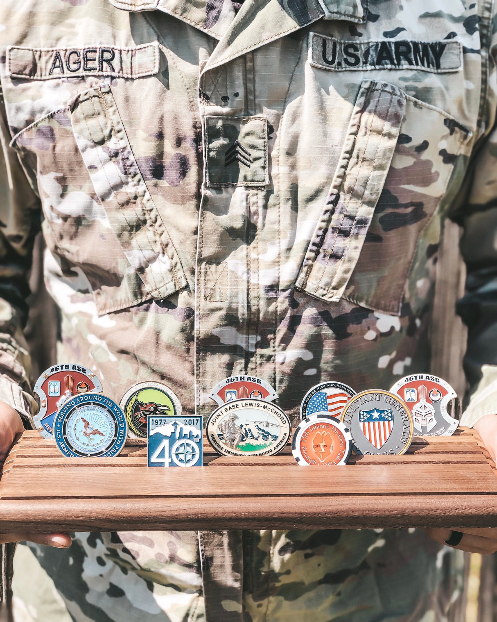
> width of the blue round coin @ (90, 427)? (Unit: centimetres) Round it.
approx. 4 centimetres
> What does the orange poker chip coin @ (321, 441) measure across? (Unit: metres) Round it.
approx. 0.04 metres
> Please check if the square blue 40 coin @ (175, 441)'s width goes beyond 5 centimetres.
no
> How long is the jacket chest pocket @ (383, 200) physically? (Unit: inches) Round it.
approx. 6 inches
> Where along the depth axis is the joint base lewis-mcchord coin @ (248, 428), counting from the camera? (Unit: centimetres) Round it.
approx. 55 centimetres
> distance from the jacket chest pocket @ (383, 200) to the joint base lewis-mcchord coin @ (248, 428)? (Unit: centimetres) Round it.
approx. 21 centimetres
